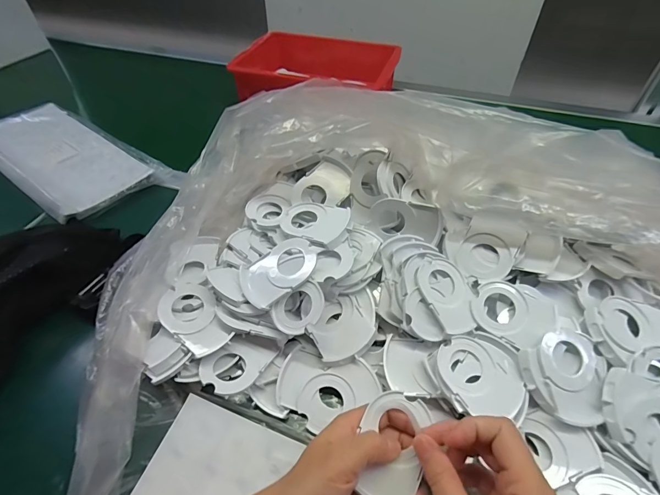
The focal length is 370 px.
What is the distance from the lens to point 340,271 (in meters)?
0.355

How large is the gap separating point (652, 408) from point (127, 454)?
436mm

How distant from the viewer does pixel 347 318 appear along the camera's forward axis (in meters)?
0.362

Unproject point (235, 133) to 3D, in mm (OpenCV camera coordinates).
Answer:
(-117, -141, 453)

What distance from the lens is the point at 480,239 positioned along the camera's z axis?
1.243ft

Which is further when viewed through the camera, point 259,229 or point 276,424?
point 259,229

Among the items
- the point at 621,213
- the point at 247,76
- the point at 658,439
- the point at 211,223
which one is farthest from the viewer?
the point at 247,76

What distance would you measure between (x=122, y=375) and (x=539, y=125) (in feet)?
1.417

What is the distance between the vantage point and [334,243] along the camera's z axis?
1.229 feet

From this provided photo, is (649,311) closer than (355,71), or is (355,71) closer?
(649,311)

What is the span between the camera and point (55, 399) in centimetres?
38.2

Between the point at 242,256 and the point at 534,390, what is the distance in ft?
0.995

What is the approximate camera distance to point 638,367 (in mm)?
319

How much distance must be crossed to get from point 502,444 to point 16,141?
0.797m

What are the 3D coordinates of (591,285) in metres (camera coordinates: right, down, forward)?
(0.272, 0.039, 0.380)

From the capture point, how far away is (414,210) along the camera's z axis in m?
0.393

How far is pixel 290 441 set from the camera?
0.320m

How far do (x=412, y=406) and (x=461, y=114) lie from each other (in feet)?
0.857

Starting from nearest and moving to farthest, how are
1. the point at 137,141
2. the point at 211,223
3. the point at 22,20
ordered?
1. the point at 211,223
2. the point at 22,20
3. the point at 137,141

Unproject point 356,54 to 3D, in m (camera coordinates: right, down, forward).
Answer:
(0.053, -0.390, 0.737)

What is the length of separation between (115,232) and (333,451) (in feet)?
1.278

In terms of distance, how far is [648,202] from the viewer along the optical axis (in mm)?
341

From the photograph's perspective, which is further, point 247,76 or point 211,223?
point 247,76
